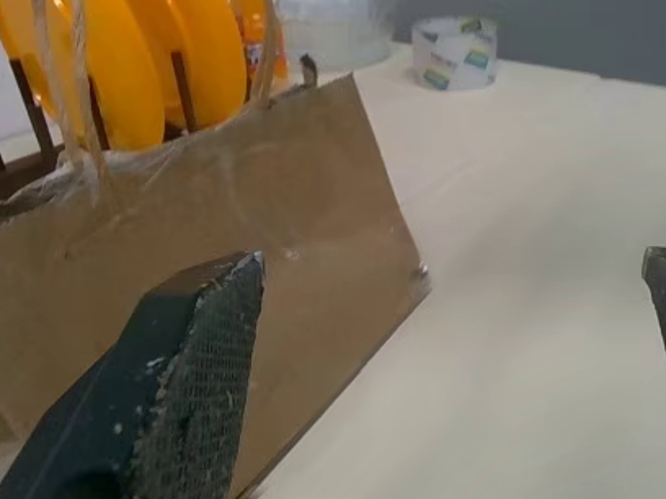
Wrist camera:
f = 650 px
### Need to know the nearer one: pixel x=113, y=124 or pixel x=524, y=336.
Pixel x=524, y=336.

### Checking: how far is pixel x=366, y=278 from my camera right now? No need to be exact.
About 31 cm.

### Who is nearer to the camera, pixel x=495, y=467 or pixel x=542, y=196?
Pixel x=495, y=467.

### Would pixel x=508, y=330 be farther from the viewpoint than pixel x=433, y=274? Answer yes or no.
No.

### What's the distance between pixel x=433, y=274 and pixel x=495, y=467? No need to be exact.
About 14 cm.

